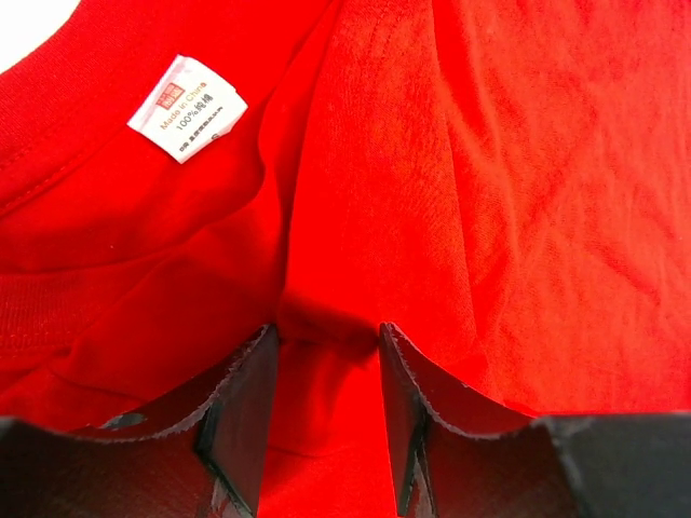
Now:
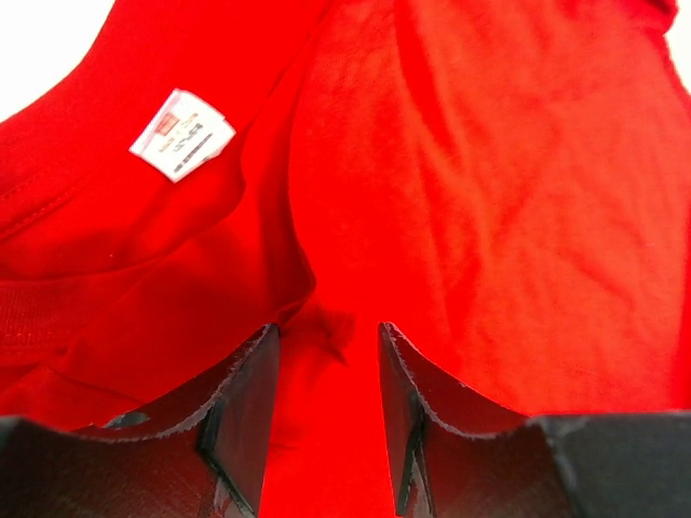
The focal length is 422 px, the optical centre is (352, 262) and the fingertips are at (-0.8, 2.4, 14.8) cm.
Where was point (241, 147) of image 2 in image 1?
[258, 123]
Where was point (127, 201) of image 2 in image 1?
[127, 184]
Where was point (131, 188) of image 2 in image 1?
[131, 169]
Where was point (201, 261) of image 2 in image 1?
[216, 254]
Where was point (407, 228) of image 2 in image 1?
[434, 217]
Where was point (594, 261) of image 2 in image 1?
[622, 255]
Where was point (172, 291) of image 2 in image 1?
[181, 287]
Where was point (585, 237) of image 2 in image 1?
[615, 229]
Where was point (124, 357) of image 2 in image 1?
[129, 361]
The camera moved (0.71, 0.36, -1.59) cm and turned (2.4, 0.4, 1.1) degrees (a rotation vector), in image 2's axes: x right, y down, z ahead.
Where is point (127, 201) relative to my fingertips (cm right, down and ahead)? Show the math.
In image 1: (127, 184)
Lens distortion: small
Without the rotation = (127, 184) rotated by (-2.4, -0.4, -1.1) degrees = (123, 206)
Disparity in y = 206 - 201 = 5 px, too small to triangulate
Estimated depth: about 13.1 cm
Right of the camera = (x - centre x) * depth / focal length = (127 - 352) * 13.1 / 422 = -7.0 cm
Down from the camera = (y - centre y) * depth / focal length = (201 - 262) * 13.1 / 422 = -1.9 cm
From the fingertips = (right, down, depth) - fingertips = (-7.0, -1.9, 13.1) - (-0.8, 2.4, 14.8) = (-6.2, -4.3, -1.7) cm
Between the fingers? no
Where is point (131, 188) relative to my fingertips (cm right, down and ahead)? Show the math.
In image 1: (131, 169)
Lens distortion: small
Without the rotation = (131, 169) rotated by (-2.4, -0.4, -1.1) degrees = (127, 191)
Disparity in x = 127 - 131 = -4 px, too small to triangulate
Estimated depth: about 13.0 cm
Right of the camera = (x - centre x) * depth / focal length = (131 - 352) * 13.0 / 422 = -6.8 cm
Down from the camera = (y - centre y) * depth / focal length = (188 - 262) * 13.0 / 422 = -2.3 cm
From the fingertips = (right, down, depth) - fingertips = (-6.8, -2.3, 13.0) - (-0.8, 2.4, 14.8) = (-6.0, -4.7, -1.8) cm
Between the fingers? no
